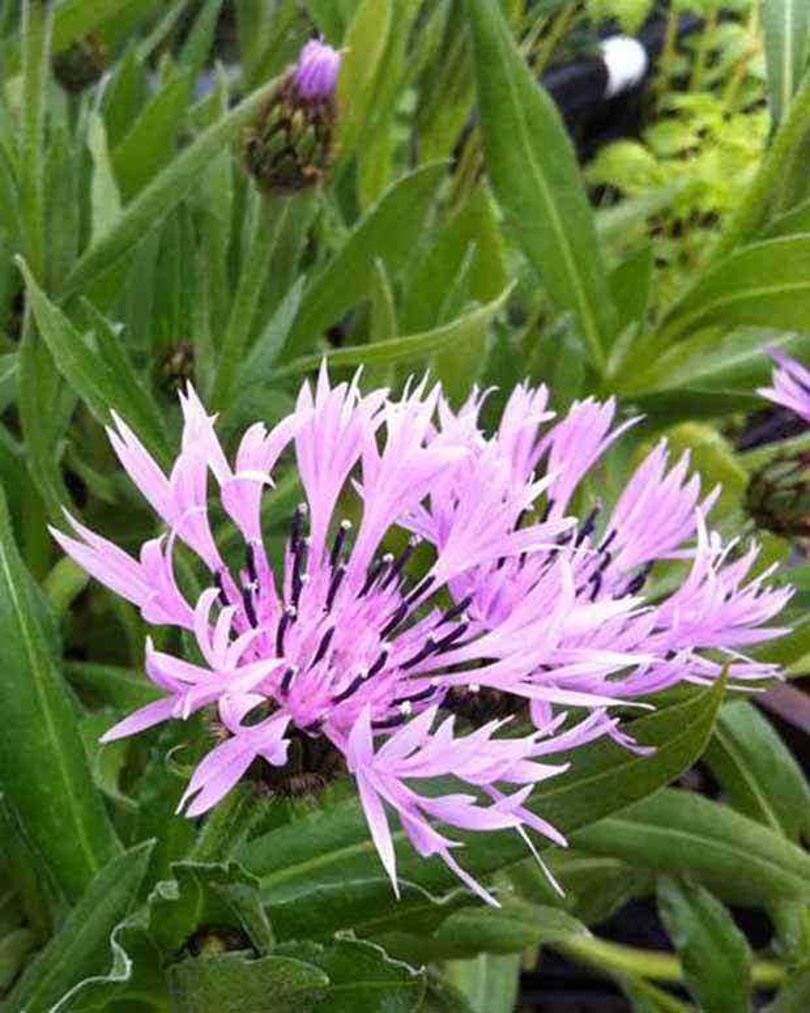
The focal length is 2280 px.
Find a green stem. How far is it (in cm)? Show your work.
Pixel: (649, 962)
Edges: (550, 944), (783, 978)
Span in the image = √((783 - 550)² + (978 - 944)²) = 235 px
Real span ≈ 3.7 cm
Distance = focal length × real span / span in the image = 2280 × 3.7 / 235 = 35.9 cm
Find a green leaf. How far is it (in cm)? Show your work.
Pixel: (493, 851)
Edges: (261, 882), (704, 741)
Span in the image = √((704 - 261)² + (882 - 741)²) = 465 px
Real span ≈ 4.9 cm
Distance = focal length × real span / span in the image = 2280 × 4.9 / 465 = 24.0 cm
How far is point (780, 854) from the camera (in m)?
0.301
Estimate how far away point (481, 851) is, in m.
0.245
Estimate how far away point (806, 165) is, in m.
0.311
